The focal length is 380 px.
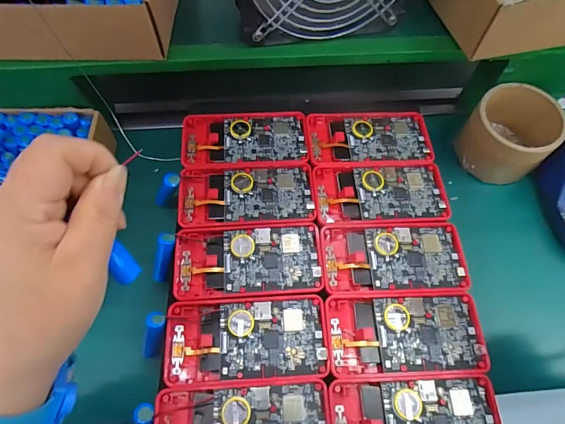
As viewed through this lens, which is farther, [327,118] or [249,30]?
[327,118]

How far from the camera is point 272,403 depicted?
273mm

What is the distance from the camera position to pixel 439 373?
28.6 cm

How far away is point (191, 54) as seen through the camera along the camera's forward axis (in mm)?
340

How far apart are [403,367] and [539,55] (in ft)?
1.023

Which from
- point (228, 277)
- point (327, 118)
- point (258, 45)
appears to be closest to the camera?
point (228, 277)

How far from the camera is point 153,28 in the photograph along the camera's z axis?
0.304m

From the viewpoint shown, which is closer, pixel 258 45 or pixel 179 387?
pixel 179 387

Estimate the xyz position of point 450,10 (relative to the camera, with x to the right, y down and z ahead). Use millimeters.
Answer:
(154, -185, 346)

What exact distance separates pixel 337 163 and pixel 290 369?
18.9 cm

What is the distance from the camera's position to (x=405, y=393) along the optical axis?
0.905 ft

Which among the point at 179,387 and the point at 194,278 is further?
the point at 194,278

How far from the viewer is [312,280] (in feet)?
1.036

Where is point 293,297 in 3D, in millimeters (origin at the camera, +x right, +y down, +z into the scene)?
(9, 70, 308)

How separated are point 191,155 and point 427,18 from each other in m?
0.270

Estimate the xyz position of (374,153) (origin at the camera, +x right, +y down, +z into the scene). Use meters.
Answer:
(0.091, -0.058, 0.373)

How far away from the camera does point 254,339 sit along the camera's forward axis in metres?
0.292

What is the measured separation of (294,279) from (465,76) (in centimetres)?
33.5

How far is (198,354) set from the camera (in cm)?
29.0

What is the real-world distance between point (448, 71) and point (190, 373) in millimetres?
437

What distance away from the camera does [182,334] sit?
0.297 metres

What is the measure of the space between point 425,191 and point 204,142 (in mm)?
219

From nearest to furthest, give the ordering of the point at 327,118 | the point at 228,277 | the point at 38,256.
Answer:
the point at 38,256 → the point at 228,277 → the point at 327,118
